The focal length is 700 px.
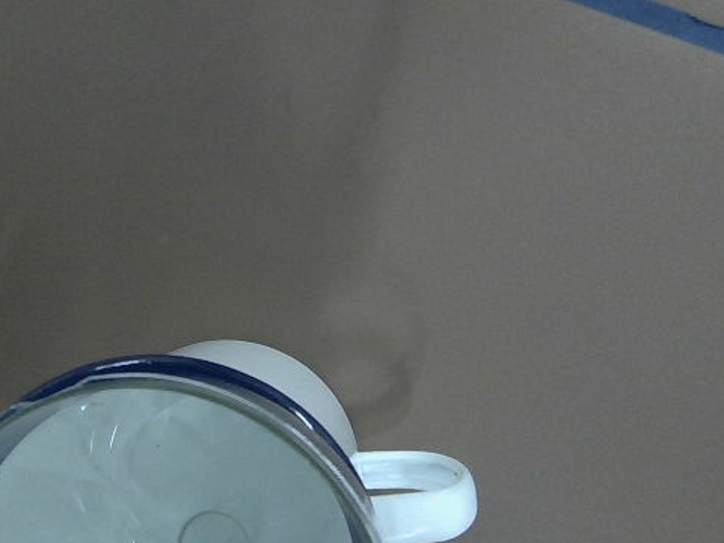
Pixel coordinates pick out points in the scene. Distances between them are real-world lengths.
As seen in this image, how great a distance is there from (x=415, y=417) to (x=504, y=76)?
0.131 meters

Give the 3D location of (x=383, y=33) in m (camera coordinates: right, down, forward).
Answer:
(0.008, -0.087, 0.263)

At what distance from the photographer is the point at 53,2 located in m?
0.262

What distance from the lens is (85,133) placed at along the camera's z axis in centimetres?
26.2

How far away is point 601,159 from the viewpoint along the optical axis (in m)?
0.264

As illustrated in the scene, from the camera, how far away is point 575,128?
0.264 metres

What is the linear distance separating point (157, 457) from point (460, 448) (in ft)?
0.396

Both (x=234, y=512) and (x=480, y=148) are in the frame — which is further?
(x=480, y=148)

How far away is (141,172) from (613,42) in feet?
0.591

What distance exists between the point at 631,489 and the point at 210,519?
0.532 feet

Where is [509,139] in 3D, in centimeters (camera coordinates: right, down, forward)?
(5.4, -4.8, 26.4)

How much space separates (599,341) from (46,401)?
19.2 centimetres

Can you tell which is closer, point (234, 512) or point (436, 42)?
point (234, 512)

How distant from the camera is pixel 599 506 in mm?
266

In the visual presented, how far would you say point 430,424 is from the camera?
26.5cm

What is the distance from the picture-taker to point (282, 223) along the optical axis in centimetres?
26.3

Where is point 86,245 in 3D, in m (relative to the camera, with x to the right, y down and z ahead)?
(-0.104, -0.010, 0.263)

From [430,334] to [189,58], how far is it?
0.448ft

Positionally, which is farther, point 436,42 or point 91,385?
point 436,42

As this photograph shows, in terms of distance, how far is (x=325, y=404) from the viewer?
25.8 centimetres

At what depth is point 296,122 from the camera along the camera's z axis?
10.35 inches
